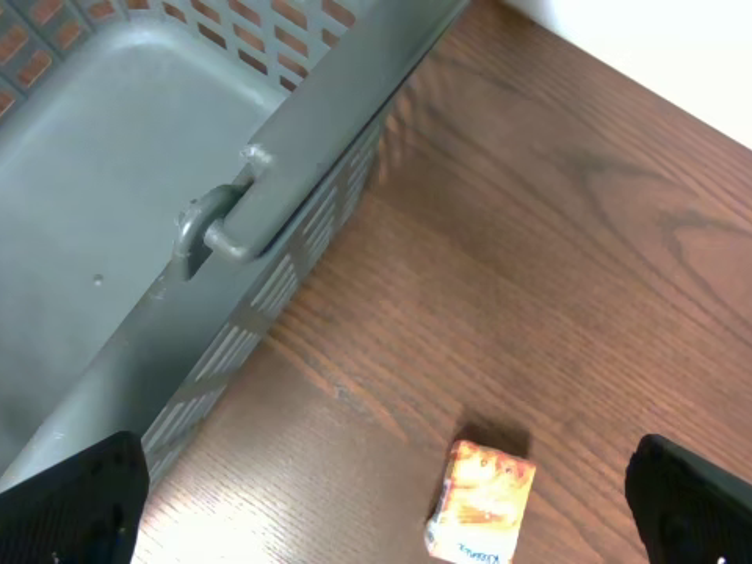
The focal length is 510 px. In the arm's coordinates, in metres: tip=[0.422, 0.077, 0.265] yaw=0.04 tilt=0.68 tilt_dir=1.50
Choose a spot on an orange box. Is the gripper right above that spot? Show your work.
Orange box: pixel (470, 535)
Where the gripper would land: (348, 415)
Gap right in the picture ≈ 0.079 m
Gap up in the picture ≈ -0.072 m
Picture right, in the arm's axes = (cos(yaw), sin(yaw)) = (cos(0.04), sin(0.04)) = (0.999, 0.040)
Picture up, in the arm's axes = (-sin(yaw), cos(yaw)) = (-0.040, 0.999)
Move = gap right · picture right + gap up · picture up = 0.079 · (0.999, 0.040) + (-0.072) · (-0.040, 0.999) = (0.082, -0.069) m
Target = tip + move = (0.422, 0.077) + (0.082, -0.069) = (0.504, 0.008) m
Length of the move = √(0.082² + (-0.069)²) = 0.107 m
Lined up (within 0.02 m)? 0.107 ≥ 0.02, so no
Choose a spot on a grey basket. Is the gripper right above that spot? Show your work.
Grey basket: pixel (119, 188)
Where the gripper would land: (348, 415)
Gap right in the picture ≈ -0.173 m
Gap up in the picture ≈ 0.162 m
Picture right, in the arm's axes = (cos(yaw), sin(yaw)) = (cos(0.04), sin(0.04)) = (0.999, 0.040)
Picture up, in the arm's axes = (-sin(yaw), cos(yaw)) = (-0.040, 0.999)
Move = gap right · picture right + gap up · picture up = -0.173 · (0.999, 0.040) + 0.162 · (-0.040, 0.999) = (-0.179, 0.155) m
Target = tip + move = (0.422, 0.077) + (-0.179, 0.155) = (0.243, 0.232) m
Length of the move = √((-0.179)² + 0.155²) = 0.237 m
Lined up (within 0.02 m)? 0.237 ≥ 0.02, so no
